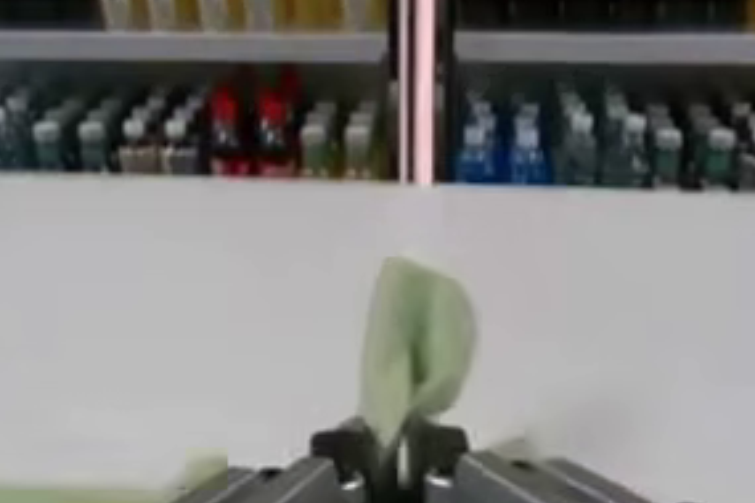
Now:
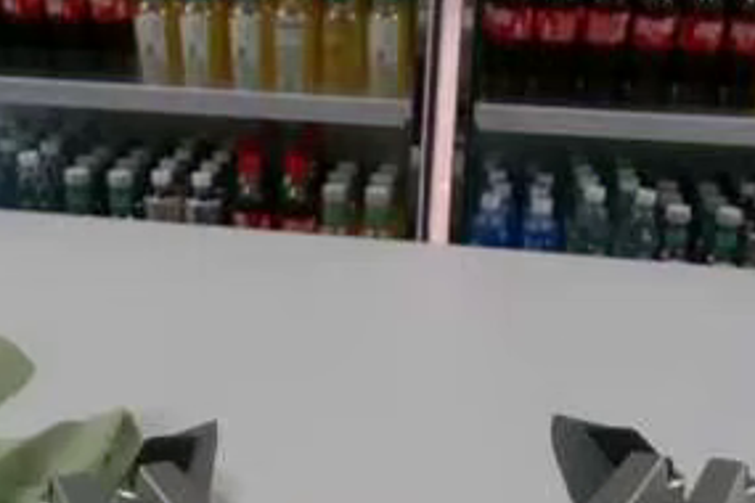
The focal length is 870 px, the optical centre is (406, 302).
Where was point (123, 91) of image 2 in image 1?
[87, 39]
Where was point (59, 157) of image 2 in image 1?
[27, 112]
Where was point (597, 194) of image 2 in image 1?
[584, 122]
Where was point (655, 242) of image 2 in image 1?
[646, 168]
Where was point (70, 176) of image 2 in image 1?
[39, 131]
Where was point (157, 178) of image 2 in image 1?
[130, 129]
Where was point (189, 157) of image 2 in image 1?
[162, 105]
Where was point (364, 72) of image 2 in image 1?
[336, 6]
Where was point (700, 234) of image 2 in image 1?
[692, 158]
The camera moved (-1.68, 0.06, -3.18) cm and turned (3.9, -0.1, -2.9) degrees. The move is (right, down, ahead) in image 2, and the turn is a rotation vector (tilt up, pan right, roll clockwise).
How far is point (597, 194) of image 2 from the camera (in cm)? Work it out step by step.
Match in image 1: (584, 122)
Lens distortion: small
Corrected for the turn = (584, 122) rotated by (-3.9, 0.1, 2.9) degrees = (591, 192)
Shift in x = 591 − 597 = -6 px, too small to triangulate
Depth by eye ≈ 136.8 cm
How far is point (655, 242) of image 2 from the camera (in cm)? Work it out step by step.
Match in image 1: (646, 168)
Lens distortion: small
Corrected for the turn = (646, 168) rotated by (-3.9, 0.1, 2.9) degrees = (651, 240)
Shift in x = 651 − 655 = -4 px, too small to triangulate
Depth by eye ≈ 137.0 cm
